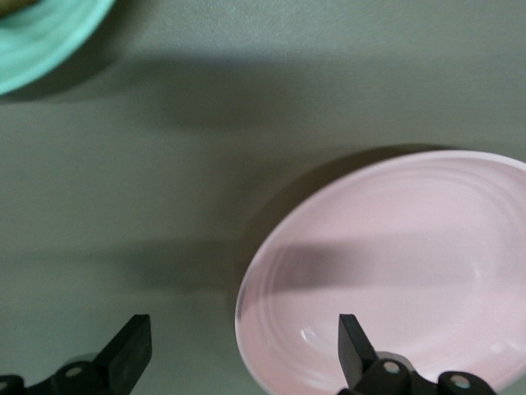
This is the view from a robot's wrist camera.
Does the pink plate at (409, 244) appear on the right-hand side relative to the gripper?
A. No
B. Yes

B

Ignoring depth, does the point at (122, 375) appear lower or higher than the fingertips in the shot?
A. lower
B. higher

A

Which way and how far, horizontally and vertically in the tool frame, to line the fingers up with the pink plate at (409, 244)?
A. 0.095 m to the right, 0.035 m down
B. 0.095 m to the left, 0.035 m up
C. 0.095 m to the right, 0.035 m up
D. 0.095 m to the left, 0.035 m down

C

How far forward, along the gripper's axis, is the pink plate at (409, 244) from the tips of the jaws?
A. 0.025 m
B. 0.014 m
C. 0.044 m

A

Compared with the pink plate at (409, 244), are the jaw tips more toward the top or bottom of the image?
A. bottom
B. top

A

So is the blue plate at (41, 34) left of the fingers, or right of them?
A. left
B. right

A

